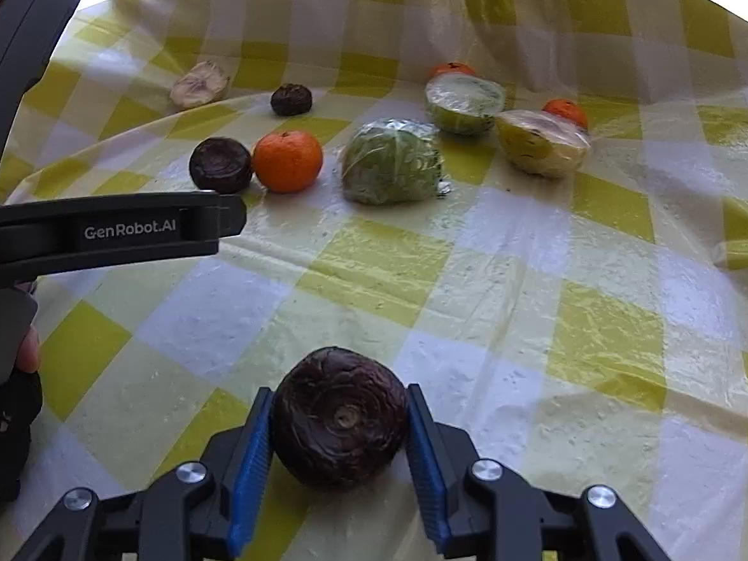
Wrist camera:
Which direction word would mislead someone about where the worktop near (566, 291) is relative to the dark wrinkled fruit near (341, 416), left or right? left
If you number the objects in this photo along a horizontal line so that the dark wrinkled fruit near (341, 416) gets a smaller number than the worktop near (566, 291), do you start counting from the left or right? left
Suppose the dark wrinkled fruit near (341, 416) and the worktop near (566, 291) were shifted, keeping their distances from the camera, so it looked straight through both. Which would be in front, the worktop near (566, 291) or the dark wrinkled fruit near (341, 416)? the dark wrinkled fruit
Comparing closeness to the camera, which of these claims is accurate: the dark wrinkled fruit near (341, 416) is nearer or the worktop near (566, 291) is nearer? the dark wrinkled fruit is nearer
